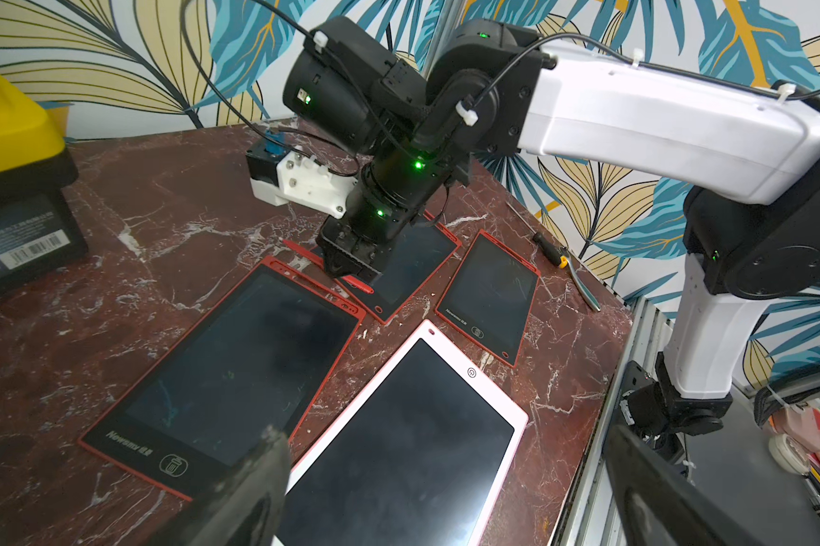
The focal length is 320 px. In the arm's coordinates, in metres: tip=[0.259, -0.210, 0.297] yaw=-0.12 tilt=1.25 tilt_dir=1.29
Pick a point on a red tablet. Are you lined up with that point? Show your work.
Red tablet: at (240, 376)
Where the gripper would land, going straight down: (316, 528)
Gap right in the picture ≈ -0.104 m
Gap up in the picture ≈ 0.110 m
Picture right, in the arm's axes = (cos(yaw), sin(yaw)) = (cos(-0.12), sin(-0.12)) = (0.993, -0.120)
Picture up, in the arm's axes = (-sin(yaw), cos(yaw)) = (0.120, 0.993)
Move = gap right × picture right + gap up × picture up = -0.104 × (0.993, -0.120) + 0.110 × (0.120, 0.993) = (-0.090, 0.122) m
Goal = tip + move = (0.259, -0.210) + (-0.090, 0.122) = (0.169, -0.088) m
Distance to move = √((-0.090)² + 0.122²) = 0.152 m
Lined up (within 0.02 m)? 0.152 ≥ 0.02, so no
